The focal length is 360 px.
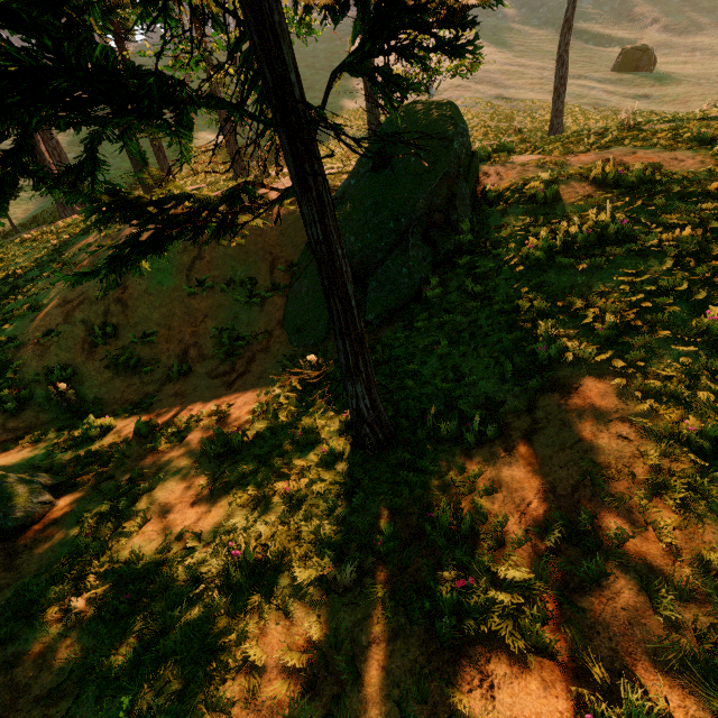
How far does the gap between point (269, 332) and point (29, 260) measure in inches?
497

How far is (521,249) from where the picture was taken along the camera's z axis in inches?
292

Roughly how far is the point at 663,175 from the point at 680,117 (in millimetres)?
8963

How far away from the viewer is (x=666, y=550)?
332cm

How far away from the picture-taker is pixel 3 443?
7918mm

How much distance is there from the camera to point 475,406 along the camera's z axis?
577cm

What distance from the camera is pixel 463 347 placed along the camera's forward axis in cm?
670

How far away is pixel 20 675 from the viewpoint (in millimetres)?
3447

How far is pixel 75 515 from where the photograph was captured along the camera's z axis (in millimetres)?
5465

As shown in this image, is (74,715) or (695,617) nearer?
(695,617)

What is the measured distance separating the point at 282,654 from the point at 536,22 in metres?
94.9

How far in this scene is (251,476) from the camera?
5664 mm

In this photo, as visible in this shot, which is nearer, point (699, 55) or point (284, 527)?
point (284, 527)

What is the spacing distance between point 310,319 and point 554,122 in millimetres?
20187

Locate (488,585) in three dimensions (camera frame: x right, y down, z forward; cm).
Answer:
(125, 218, 347)

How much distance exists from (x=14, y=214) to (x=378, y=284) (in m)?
37.6

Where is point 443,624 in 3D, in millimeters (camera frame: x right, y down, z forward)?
(731, 2289, 3098)

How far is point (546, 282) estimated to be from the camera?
6.66 meters

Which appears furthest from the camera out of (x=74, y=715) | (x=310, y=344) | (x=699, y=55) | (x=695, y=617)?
(x=699, y=55)

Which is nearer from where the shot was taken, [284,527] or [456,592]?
[456,592]

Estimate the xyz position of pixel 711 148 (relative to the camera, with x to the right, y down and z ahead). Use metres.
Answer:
(8.57, -5.11, 8.72)

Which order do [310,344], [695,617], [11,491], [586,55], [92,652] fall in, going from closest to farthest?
[695,617] < [92,652] < [11,491] < [310,344] < [586,55]

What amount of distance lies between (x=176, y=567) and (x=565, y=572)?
14.1ft
